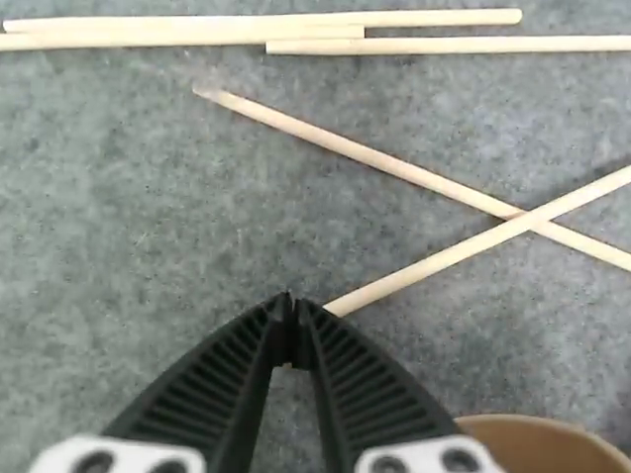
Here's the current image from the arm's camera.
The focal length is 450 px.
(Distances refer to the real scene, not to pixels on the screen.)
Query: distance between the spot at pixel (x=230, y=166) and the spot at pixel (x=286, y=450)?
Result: 10.0 centimetres
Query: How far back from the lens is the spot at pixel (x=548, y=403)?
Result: 15.4 centimetres
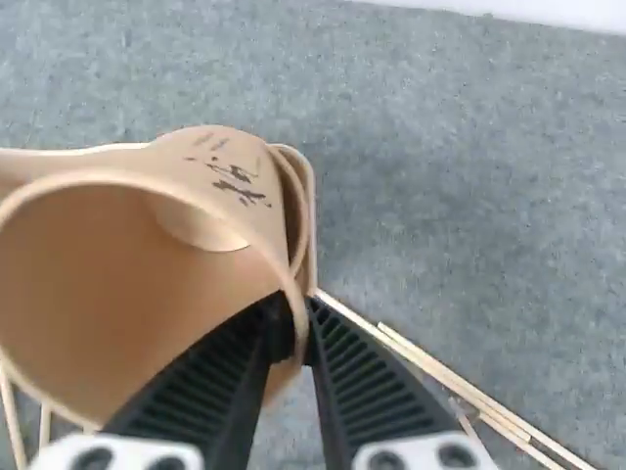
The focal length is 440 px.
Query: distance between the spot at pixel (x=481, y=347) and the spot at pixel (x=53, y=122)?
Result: 38.3 centimetres
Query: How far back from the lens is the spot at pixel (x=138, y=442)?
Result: 7.5 centimetres
